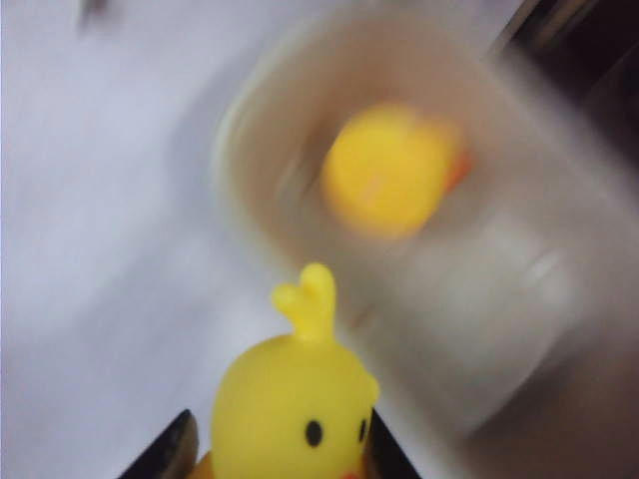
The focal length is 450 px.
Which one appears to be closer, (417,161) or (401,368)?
(417,161)

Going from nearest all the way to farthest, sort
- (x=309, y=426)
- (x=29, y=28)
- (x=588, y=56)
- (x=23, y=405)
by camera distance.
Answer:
(x=309, y=426) → (x=588, y=56) → (x=23, y=405) → (x=29, y=28)

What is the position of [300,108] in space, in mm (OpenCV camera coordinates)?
(-10, -52, 182)

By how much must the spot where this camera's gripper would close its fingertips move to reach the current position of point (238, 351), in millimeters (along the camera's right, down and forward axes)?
(-27, 10, 94)

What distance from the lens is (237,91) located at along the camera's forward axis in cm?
21.0

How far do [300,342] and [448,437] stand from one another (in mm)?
134

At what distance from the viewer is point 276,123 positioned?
0.176 m

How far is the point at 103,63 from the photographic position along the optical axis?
0.680 ft

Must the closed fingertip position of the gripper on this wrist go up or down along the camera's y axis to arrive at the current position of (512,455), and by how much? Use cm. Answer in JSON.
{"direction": "down", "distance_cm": 5.3}

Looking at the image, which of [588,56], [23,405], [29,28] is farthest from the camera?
[29,28]

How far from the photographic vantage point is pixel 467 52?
167 mm

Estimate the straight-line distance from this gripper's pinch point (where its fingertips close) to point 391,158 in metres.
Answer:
0.103

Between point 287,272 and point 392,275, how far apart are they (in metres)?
0.047

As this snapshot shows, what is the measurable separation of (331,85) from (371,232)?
6.5 cm

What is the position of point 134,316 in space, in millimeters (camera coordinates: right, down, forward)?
(-79, 33, 189)

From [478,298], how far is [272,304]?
0.091 m

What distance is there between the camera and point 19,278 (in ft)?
0.615

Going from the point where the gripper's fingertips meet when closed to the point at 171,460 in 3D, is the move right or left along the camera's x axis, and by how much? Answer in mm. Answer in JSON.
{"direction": "left", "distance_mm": 18}

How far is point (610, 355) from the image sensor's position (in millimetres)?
190

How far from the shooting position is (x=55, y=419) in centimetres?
17.9

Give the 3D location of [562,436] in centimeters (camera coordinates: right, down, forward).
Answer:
(9.9, 8.3, 19.0)

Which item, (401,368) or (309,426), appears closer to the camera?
(309,426)

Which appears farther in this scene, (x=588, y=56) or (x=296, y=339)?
(x=588, y=56)

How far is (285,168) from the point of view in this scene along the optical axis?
201 mm

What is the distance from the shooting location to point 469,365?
0.196m

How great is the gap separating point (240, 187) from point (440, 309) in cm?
10.1

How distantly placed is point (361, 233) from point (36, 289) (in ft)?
0.452
